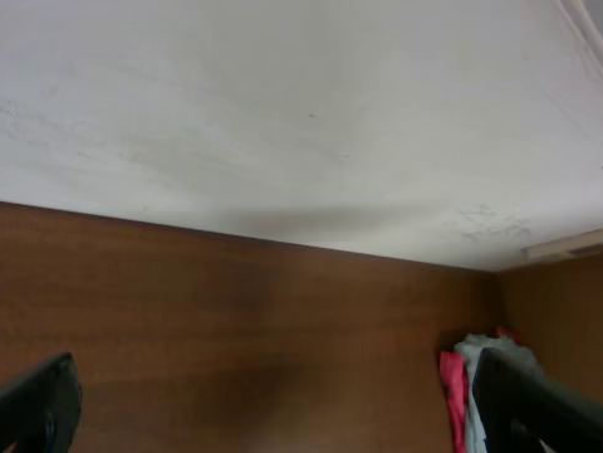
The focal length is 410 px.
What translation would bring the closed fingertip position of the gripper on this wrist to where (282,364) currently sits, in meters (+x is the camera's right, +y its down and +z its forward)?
(-0.017, 0.127, 0.380)

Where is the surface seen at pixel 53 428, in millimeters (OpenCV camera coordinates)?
(-52, 42, 81)

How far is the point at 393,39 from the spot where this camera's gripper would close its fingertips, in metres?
0.179

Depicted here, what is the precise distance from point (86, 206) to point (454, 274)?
721mm

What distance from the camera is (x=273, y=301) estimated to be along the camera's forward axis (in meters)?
0.496

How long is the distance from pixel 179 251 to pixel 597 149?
0.407 m

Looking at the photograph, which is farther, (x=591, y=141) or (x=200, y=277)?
(x=200, y=277)

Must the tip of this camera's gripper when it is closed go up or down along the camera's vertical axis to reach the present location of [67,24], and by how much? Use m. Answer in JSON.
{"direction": "up", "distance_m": 0.123}

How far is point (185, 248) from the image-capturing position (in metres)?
0.432

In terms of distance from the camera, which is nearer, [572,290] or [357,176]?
[357,176]

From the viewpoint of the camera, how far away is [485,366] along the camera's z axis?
3.67 inches

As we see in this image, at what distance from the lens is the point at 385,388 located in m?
0.592

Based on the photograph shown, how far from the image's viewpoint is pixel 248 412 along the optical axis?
1.389 ft

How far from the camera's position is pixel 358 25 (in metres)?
0.197

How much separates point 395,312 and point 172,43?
566 millimetres

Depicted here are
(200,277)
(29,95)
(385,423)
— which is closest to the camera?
(29,95)

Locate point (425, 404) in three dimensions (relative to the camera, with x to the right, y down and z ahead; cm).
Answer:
(19.3, 27.9, 64.7)

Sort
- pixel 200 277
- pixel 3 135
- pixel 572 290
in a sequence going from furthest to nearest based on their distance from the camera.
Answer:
pixel 572 290 → pixel 200 277 → pixel 3 135

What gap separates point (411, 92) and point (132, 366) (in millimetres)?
319

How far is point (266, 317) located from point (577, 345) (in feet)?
2.425

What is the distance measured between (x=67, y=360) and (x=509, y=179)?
0.428 metres

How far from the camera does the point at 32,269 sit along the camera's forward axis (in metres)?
0.324

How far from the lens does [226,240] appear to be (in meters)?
0.474

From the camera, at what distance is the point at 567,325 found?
34.87 inches

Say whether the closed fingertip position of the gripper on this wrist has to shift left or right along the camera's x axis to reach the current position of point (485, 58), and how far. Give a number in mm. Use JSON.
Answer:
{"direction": "right", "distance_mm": 109}

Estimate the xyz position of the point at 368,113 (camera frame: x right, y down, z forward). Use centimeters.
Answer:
(4.4, -7.4, 27.3)

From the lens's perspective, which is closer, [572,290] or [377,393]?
[377,393]
